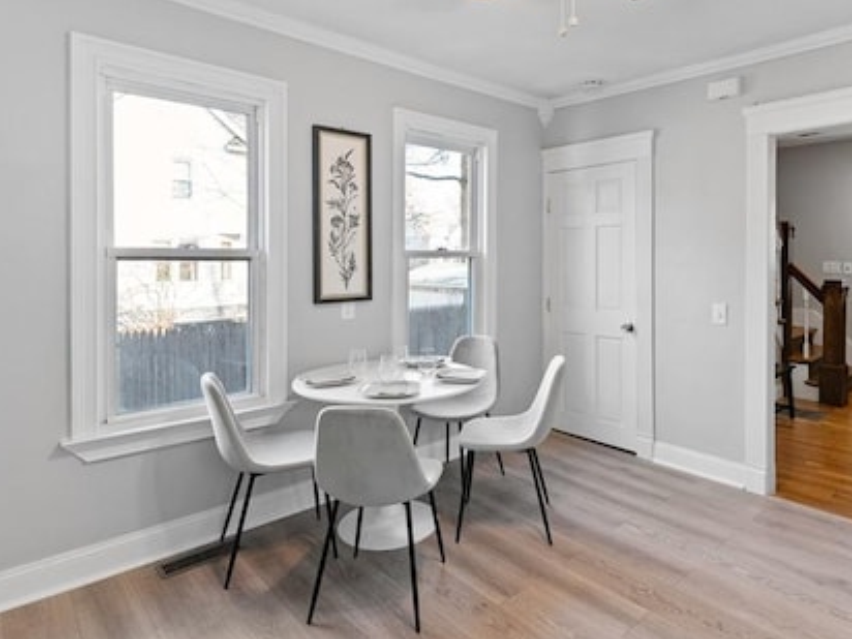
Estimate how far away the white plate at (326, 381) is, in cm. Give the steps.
Endpoints: (304, 382), (355, 376)
True span ≈ 24.8 cm
Span in the image = √((355 − 304)² + (382 − 376)²) = 51 px
Focal length ≈ 600 px
Distance = focal length × true span / span in the image = 600 × 24.8 / 51 = 291.8 cm
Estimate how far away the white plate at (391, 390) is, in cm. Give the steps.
Endpoints: (362, 391), (420, 389)
True span ≈ 25.3 cm
Span in the image = √((420 − 362)² + (391 − 389)²) = 58 px
Distance = focal length × true span / span in the image = 600 × 25.3 / 58 = 261.7 cm
